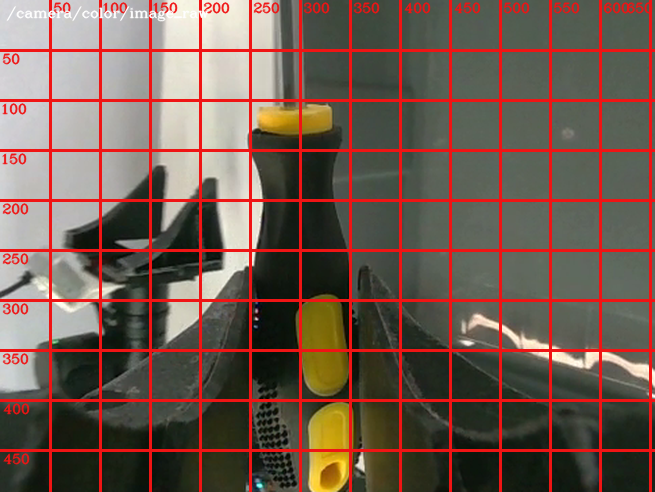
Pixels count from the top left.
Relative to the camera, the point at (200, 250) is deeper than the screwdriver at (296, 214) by 42.6 centimeters.
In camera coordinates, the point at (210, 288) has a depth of 68.8 centimeters.
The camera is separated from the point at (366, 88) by 44.5 centimeters.
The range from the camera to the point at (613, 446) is 3.4 centimeters.
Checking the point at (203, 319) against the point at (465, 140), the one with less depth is the point at (203, 319).
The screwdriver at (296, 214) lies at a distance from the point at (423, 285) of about 41.7 centimeters.
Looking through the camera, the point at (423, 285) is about 52.9 centimeters away.
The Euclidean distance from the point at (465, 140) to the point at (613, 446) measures 46.5 centimeters.
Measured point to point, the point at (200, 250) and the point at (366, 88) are 22.2 centimeters apart.
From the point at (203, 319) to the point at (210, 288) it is 59.3 centimeters.
